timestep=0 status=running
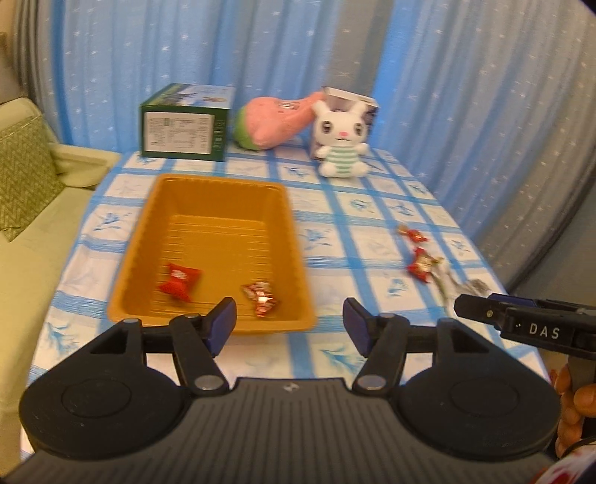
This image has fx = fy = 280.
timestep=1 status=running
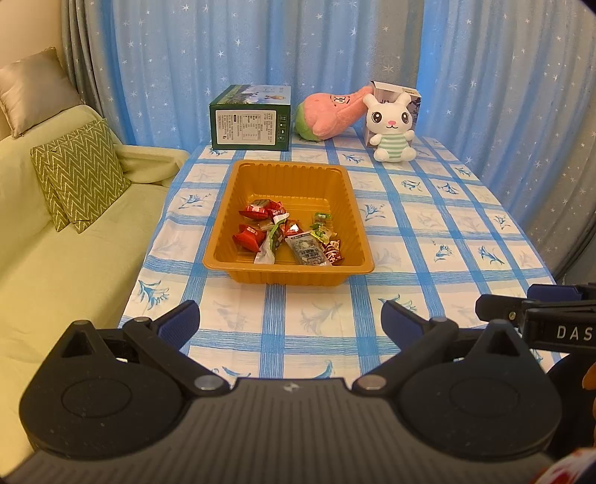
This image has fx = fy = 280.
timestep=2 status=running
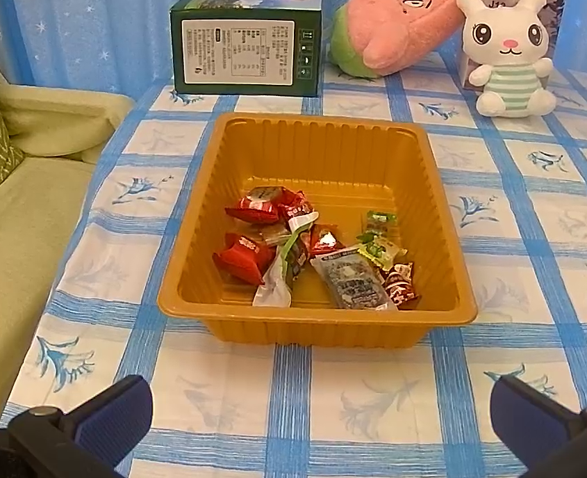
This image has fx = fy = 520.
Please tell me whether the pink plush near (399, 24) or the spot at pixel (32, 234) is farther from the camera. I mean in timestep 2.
spot at pixel (32, 234)
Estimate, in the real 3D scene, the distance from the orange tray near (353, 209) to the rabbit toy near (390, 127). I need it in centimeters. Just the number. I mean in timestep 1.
34.3
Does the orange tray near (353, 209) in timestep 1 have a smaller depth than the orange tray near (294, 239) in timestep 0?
Nope
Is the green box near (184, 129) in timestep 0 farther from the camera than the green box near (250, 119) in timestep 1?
Nope
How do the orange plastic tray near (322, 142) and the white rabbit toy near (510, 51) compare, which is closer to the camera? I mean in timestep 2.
orange plastic tray
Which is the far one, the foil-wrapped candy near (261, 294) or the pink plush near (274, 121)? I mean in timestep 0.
pink plush
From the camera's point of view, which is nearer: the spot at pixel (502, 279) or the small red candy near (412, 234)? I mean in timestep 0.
small red candy near (412, 234)
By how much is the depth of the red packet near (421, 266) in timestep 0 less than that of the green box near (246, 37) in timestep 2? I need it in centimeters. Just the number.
21.5
